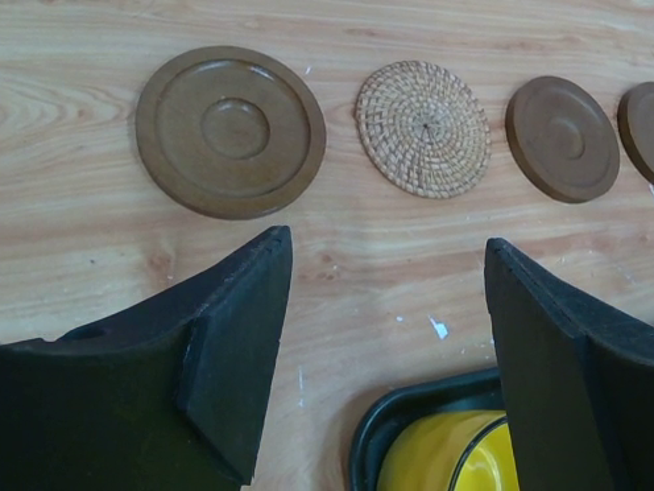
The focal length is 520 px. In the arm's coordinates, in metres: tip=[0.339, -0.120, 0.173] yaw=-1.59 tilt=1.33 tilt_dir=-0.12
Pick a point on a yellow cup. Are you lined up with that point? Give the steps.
Yellow cup: at (450, 453)
Going straight down, the gripper lands at: (275, 327)
Gap right in the image ≈ 0.068 m
Gap up in the image ≈ -0.059 m
Image right, in the arm's axes = (cos(yaw), sin(yaw)) = (cos(-1.59), sin(-1.59)) = (-0.019, -1.000)
Image up, in the arm's axes = (-sin(yaw), cos(yaw)) = (1.000, -0.019)
Move = gap right × image right + gap up × image up = 0.068 × (-0.019, -1.000) + (-0.059) × (1.000, -0.019) = (-0.060, -0.067) m
New position = tip + move = (0.339, -0.120) + (-0.060, -0.067) = (0.279, -0.187) m
Distance to move = √((-0.060)² + (-0.067)²) = 0.090 m
Lined up (within 0.02 m)? 0.090 ≥ 0.02, so no
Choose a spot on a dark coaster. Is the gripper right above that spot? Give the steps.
Dark coaster: at (230, 127)
Going straight down, the gripper lands at: (275, 327)
Gap right in the image ≈ -0.042 m
Gap up in the image ≈ 0.111 m
Image right, in the arm's axes = (cos(yaw), sin(yaw)) = (cos(-1.59), sin(-1.59)) = (-0.019, -1.000)
Image up, in the arm's axes = (-sin(yaw), cos(yaw)) = (1.000, -0.019)
Move = gap right × image right + gap up × image up = -0.042 × (-0.019, -1.000) + 0.111 × (1.000, -0.019) = (0.112, 0.040) m
New position = tip + move = (0.339, -0.120) + (0.112, 0.040) = (0.451, -0.080) m
Distance to move = √(0.112² + 0.040²) = 0.119 m
Lined up (within 0.02 m)? 0.119 ≥ 0.02, so no
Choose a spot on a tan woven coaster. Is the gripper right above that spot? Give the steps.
Tan woven coaster: at (423, 127)
Going straight down, the gripper lands at: (275, 327)
Gap right in the image ≈ 0.086 m
Gap up in the image ≈ 0.145 m
Image right, in the arm's axes = (cos(yaw), sin(yaw)) = (cos(-1.59), sin(-1.59)) = (-0.019, -1.000)
Image up, in the arm's axes = (-sin(yaw), cos(yaw)) = (1.000, -0.019)
Move = gap right × image right + gap up × image up = 0.086 × (-0.019, -1.000) + 0.145 × (1.000, -0.019) = (0.143, -0.089) m
New position = tip + move = (0.339, -0.120) + (0.143, -0.089) = (0.482, -0.209) m
Distance to move = √(0.143² + (-0.089)²) = 0.168 m
Lined up (within 0.02 m)? 0.168 ≥ 0.02, so no
